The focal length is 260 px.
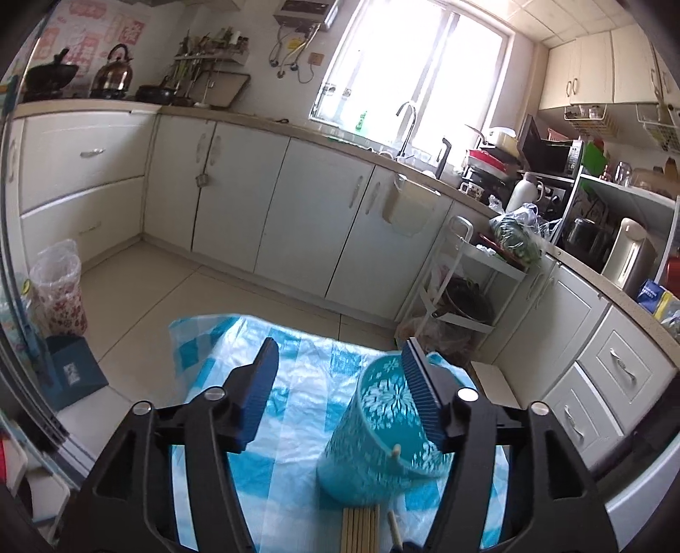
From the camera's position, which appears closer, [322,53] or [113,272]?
[113,272]

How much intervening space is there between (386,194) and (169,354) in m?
1.038

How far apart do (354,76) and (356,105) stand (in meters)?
0.207

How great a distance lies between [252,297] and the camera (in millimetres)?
1191

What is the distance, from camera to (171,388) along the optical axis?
0.640 meters

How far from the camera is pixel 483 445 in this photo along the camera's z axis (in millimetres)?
51

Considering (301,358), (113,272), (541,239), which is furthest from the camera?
(113,272)

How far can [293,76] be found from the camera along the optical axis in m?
1.244

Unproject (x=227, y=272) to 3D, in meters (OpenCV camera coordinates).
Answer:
(-0.558, -0.024, 1.244)

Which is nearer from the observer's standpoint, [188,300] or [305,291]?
[188,300]

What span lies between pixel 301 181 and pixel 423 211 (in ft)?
1.674

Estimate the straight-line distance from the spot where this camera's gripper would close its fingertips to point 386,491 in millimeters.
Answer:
150

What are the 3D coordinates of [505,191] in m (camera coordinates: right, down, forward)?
(0.946, -0.486, 1.206)

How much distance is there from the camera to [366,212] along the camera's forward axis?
3.531 ft

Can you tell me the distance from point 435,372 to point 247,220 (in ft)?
3.804

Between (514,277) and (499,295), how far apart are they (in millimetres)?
186

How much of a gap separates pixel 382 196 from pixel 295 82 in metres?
0.989

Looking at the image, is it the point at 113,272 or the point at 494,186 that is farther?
the point at 494,186

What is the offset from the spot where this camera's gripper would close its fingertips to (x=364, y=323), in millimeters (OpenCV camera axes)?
(137, 206, 1203)

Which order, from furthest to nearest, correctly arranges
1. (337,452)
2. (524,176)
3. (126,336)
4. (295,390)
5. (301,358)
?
(524,176), (126,336), (301,358), (295,390), (337,452)

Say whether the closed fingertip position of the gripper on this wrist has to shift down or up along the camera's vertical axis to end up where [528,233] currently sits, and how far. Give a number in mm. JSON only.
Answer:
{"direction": "up", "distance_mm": 203}

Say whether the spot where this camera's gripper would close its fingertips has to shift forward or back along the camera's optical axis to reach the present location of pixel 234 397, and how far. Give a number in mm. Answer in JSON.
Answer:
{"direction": "back", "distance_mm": 56}

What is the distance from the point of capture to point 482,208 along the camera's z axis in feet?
3.365

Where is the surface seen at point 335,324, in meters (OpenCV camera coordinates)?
(-0.012, 0.229, 1.248)

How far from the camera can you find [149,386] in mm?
599

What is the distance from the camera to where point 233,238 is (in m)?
1.161

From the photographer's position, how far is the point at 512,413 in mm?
66
